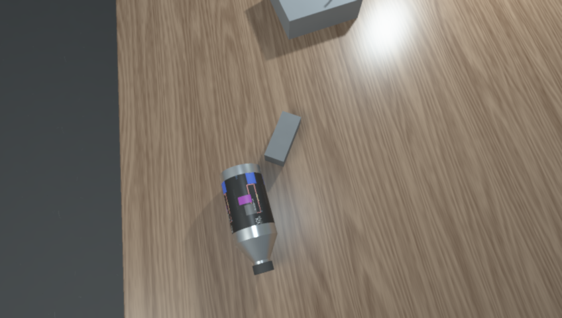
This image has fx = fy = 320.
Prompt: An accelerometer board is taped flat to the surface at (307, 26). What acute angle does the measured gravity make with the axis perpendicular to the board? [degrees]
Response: 90°

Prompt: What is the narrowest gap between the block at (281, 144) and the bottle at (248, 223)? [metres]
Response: 0.023 m

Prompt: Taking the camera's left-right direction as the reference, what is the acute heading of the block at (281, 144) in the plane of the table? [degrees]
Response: 69°

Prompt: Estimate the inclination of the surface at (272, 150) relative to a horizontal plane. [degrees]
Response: 0°

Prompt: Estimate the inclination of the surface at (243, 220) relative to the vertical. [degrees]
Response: 72°

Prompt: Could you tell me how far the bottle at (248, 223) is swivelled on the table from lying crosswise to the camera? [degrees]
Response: 75°

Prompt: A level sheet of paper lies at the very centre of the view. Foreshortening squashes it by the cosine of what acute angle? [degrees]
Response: 19°

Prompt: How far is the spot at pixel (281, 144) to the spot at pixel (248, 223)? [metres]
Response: 0.148 m

